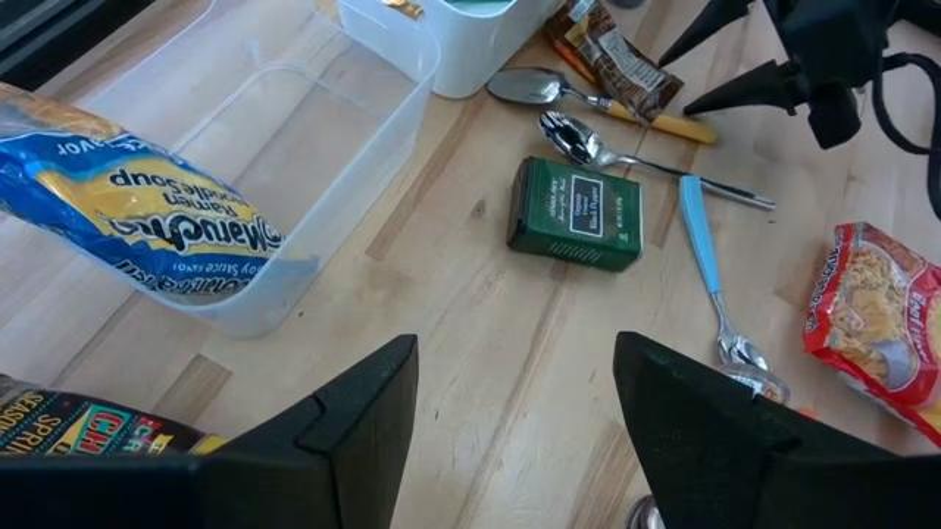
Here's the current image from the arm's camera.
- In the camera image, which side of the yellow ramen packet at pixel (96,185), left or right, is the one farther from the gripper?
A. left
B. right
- A. left
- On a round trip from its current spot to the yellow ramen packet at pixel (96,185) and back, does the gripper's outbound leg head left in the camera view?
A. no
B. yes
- B. yes
